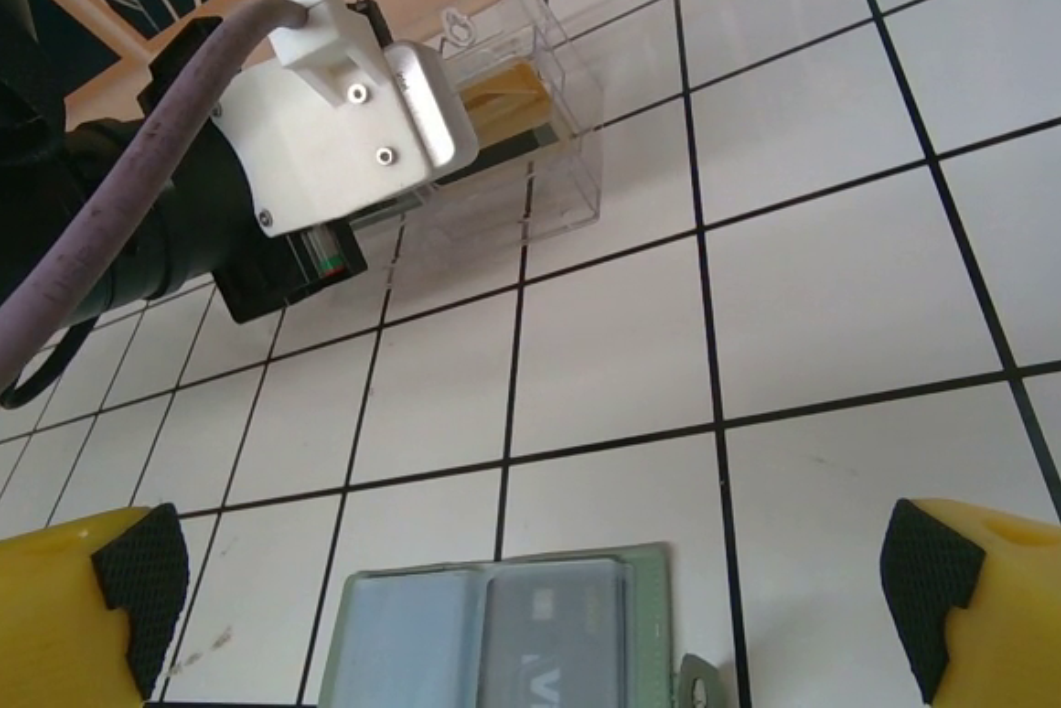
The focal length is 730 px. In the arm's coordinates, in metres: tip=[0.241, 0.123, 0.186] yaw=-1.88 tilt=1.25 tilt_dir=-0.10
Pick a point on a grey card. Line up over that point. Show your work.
Grey card: at (553, 635)
Going straight down, the gripper lands: below the picture
Gap right in the picture: about -0.095 m
Gap up in the picture: about 0.042 m
Picture right, in the arm's axes = (cos(yaw), sin(yaw)) = (cos(-1.88), sin(-1.88)) = (-0.304, -0.953)
Picture up, in the arm's axes = (-sin(yaw), cos(yaw)) = (0.953, -0.304)
Move = gap right * picture right + gap up * picture up = -0.095 * (-0.304, -0.953) + 0.042 * (0.953, -0.304) = (0.069, 0.078) m
New position = tip + move = (0.241, 0.123) + (0.069, 0.078) = (0.310, 0.201) m
Length of the move = sqrt(0.069^2 + 0.078^2) = 0.104 m
Lined up to begin with (within 0.02 m)? 0.104 >= 0.02, so no
